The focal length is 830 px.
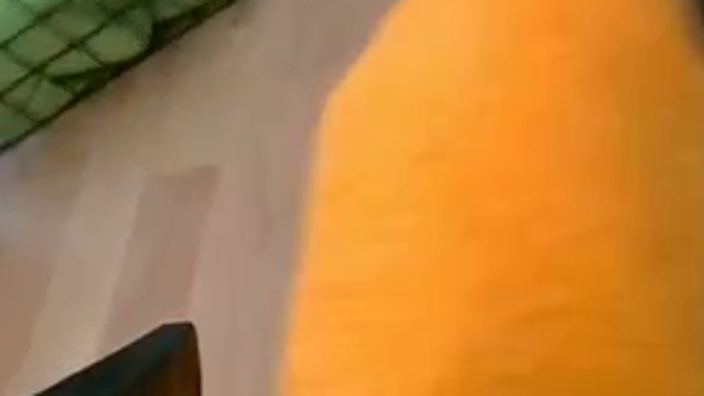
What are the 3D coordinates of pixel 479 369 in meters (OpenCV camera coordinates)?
(0.011, 0.014, 0.069)

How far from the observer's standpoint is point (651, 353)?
0.229 feet

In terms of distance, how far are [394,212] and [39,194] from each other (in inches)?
17.57

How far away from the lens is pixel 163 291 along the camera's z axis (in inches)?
15.67

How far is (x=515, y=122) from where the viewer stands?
2.85 inches

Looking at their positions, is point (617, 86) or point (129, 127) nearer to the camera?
point (617, 86)

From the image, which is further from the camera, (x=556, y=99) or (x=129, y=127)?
(x=129, y=127)

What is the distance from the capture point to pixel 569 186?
71 mm

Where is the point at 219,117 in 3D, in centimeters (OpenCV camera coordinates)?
(-6.9, -4.2, 44.2)

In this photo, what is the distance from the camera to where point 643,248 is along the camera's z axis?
0.235ft

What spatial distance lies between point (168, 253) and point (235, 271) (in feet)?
0.146

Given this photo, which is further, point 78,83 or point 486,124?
point 78,83

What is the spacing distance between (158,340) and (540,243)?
0.052m

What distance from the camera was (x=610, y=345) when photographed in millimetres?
69

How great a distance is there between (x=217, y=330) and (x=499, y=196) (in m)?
0.314

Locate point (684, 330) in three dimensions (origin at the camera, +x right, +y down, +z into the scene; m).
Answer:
(0.029, 0.012, 0.072)

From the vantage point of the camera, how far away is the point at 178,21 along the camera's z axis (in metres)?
0.489

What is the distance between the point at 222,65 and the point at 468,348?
0.410 metres

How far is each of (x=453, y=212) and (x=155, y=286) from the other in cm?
34.9

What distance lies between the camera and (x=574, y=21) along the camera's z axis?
75mm

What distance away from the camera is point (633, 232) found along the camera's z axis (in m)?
0.071
